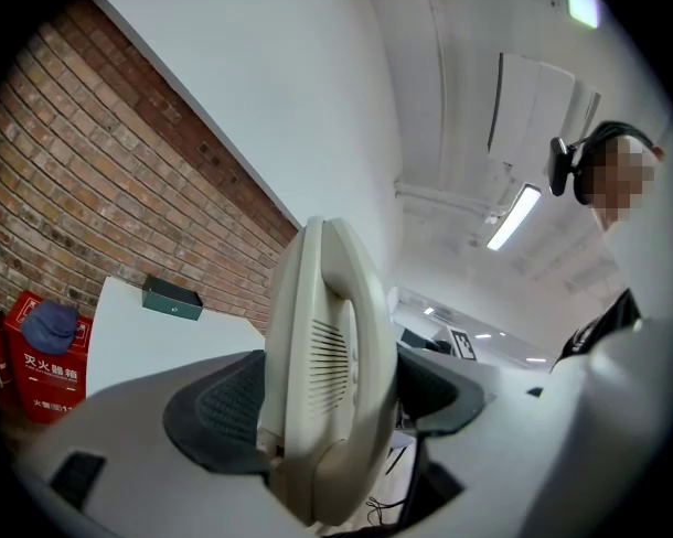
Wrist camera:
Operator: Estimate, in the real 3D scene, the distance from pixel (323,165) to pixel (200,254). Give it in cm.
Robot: approx. 82.0 cm
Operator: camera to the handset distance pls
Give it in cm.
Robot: approx. 7.6 cm
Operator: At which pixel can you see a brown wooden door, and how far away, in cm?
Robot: can't see any brown wooden door
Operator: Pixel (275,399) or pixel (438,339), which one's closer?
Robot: pixel (275,399)
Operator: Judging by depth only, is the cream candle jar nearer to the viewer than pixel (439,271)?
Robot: cream candle jar not found
